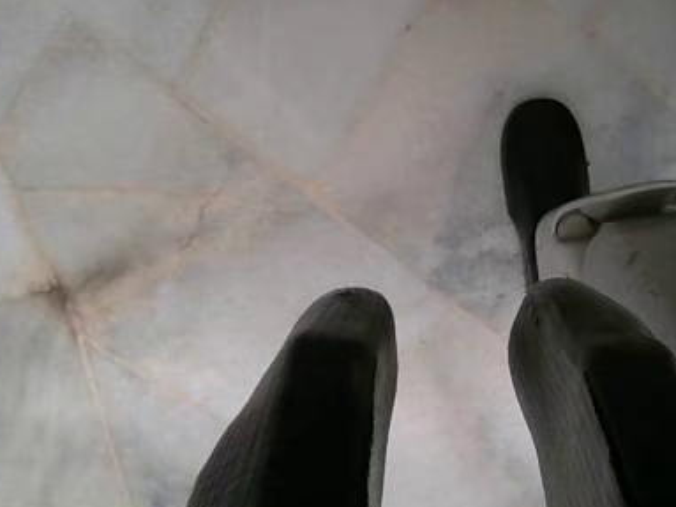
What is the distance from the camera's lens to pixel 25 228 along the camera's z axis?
0.707m

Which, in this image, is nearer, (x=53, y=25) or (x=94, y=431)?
(x=53, y=25)

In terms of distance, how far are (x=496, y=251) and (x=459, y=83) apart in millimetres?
152

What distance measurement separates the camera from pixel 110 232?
2.277 feet

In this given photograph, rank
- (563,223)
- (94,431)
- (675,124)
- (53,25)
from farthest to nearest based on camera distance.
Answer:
1. (94,431)
2. (53,25)
3. (675,124)
4. (563,223)

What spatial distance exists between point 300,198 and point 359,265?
81 millimetres

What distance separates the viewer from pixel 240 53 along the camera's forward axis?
0.641 meters

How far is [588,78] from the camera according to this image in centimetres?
60.3

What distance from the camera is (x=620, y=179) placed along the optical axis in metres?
0.616

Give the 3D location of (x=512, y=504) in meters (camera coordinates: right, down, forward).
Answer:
(0.171, 0.245, 0.685)

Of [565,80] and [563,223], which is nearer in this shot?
[563,223]

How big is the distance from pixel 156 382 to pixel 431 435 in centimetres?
27.3

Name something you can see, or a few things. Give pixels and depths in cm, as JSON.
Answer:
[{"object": "floor", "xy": [97, 106], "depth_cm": 67.1}]

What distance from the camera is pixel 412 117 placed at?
0.630m

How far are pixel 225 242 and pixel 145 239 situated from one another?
0.249 feet

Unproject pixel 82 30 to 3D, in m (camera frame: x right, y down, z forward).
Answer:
(-0.225, -0.197, 0.659)

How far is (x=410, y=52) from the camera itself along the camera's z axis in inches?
24.40

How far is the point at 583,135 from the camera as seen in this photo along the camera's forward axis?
0.612 metres
